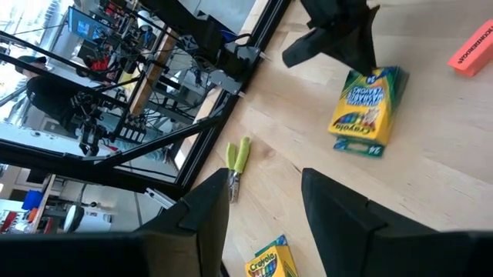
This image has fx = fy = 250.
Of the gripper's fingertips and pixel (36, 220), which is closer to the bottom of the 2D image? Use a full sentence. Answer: Pixel (36, 220) is nearer the bottom of the 2D image than the gripper's fingertips.
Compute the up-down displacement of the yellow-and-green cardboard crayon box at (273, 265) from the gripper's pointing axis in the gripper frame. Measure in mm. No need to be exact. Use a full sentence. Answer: In the gripper's own frame, the yellow-and-green cardboard crayon box at (273, 265)'s up/down displacement from the approach line is 237 mm down.
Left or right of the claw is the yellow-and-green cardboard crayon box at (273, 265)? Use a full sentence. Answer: The lateral correction needed for the yellow-and-green cardboard crayon box at (273, 265) is to the right.
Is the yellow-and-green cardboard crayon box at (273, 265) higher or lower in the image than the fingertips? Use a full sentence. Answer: In the image, the yellow-and-green cardboard crayon box at (273, 265) appears lower than the fingertips.
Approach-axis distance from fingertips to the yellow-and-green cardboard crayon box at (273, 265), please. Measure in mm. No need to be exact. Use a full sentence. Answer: Looking down the gripper's axis, the fingertips are behind the yellow-and-green cardboard crayon box at (273, 265) by 169 mm.
